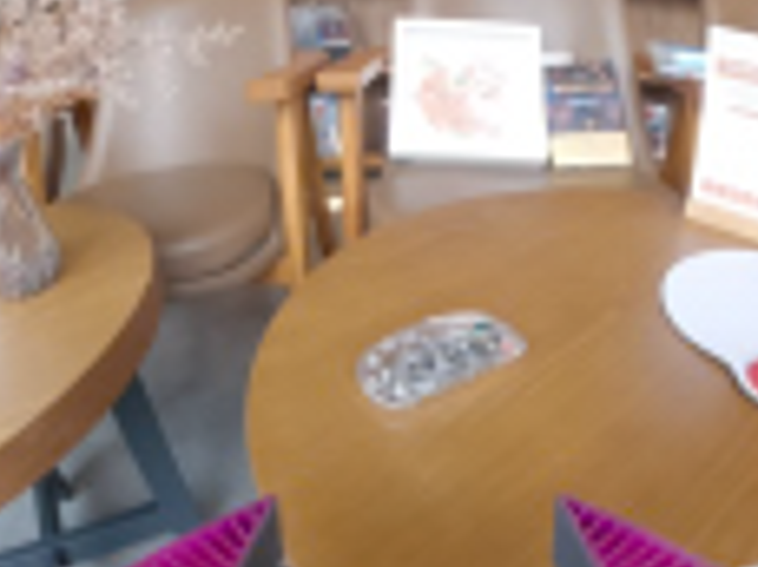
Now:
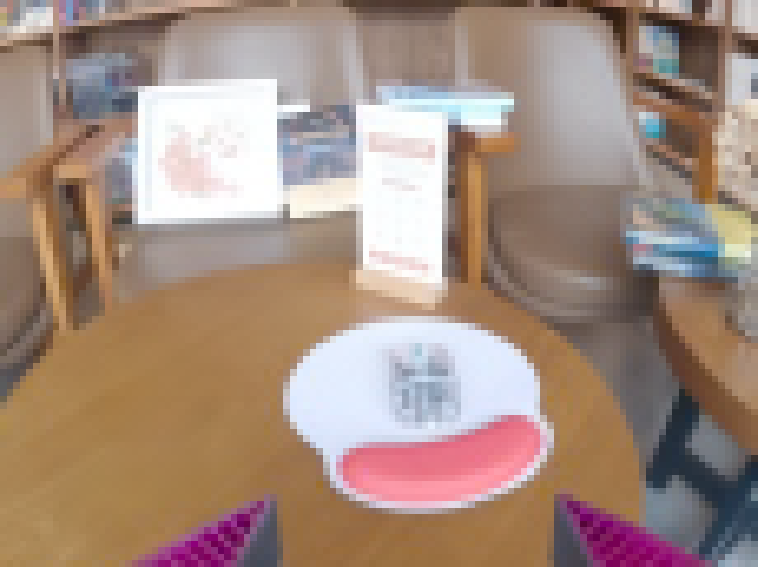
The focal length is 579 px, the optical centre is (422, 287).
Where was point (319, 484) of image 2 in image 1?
[733, 393]
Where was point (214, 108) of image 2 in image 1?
[474, 48]
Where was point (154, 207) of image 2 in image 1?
[409, 139]
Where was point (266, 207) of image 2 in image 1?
[529, 153]
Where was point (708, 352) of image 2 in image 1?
out of view
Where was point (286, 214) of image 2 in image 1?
[550, 162]
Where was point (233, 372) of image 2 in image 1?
[592, 281]
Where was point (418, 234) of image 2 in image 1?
out of view
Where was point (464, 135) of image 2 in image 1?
hidden
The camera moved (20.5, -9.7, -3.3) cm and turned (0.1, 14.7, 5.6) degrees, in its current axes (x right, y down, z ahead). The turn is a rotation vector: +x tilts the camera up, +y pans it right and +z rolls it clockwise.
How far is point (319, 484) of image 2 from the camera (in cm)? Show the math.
In image 1: (733, 393)
Lens distortion: too large to triangulate
Depth ≈ 43.2 cm
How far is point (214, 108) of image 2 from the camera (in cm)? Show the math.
In image 1: (474, 48)
Lens distortion: too large to triangulate
Depth ≈ 107.4 cm
